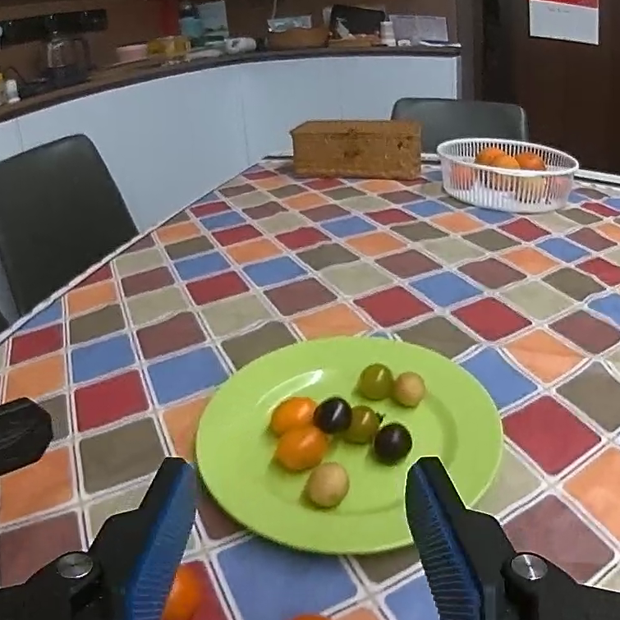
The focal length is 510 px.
Should the operator aim the camera further left or right to push the white basket at [487, 186] out of the frame sooner? Left
Pushing the white basket at [487, 186] leftward: does that bring it nearer the image centre? Yes
In photo terms, if a rope tied to the green plate at [455, 424] is pulled leftwards, does the green plate at [455, 424] move away from the centre or toward the centre? Toward the centre
